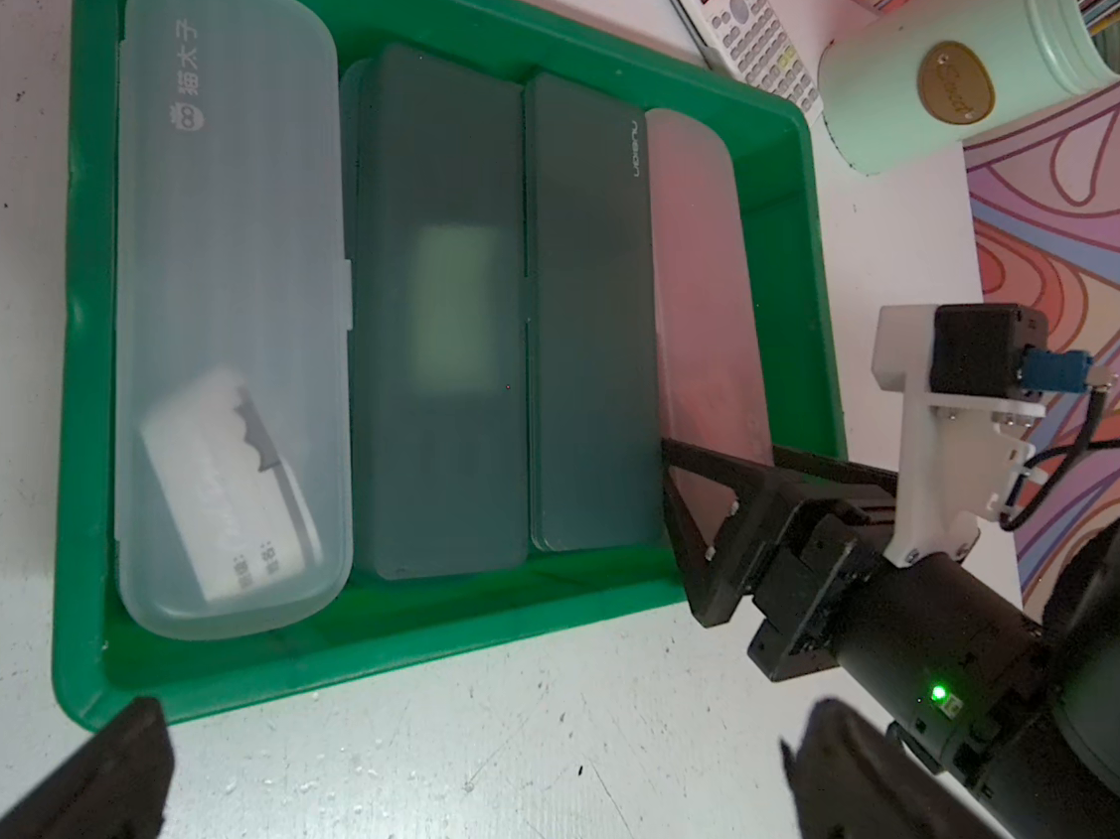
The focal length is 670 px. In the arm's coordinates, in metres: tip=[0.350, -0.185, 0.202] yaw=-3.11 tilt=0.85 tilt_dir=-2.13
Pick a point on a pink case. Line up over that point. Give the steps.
Pink case: at (713, 405)
Where the gripper would land: (243, 610)
Error right in the picture ≈ 0.230 m
Error up in the picture ≈ 0.078 m
Picture right, in the arm's axes = (cos(yaw), sin(yaw)) = (cos(-3.11), sin(-3.11)) = (-1.000, -0.032)
Picture up, in the arm's axes = (-sin(yaw), cos(yaw)) = (0.032, -1.000)
Move = error right × picture right + error up × picture up = 0.230 × (-1.000, -0.032) + 0.078 × (0.032, -1.000) = (-0.228, -0.085) m
Target = tip + move = (0.350, -0.185) + (-0.228, -0.085) = (0.122, -0.270) m
Distance to move = √((-0.228)² + (-0.085)²) = 0.243 m
Already lined up (within 0.02 m)? 0.243 ≥ 0.02, so no
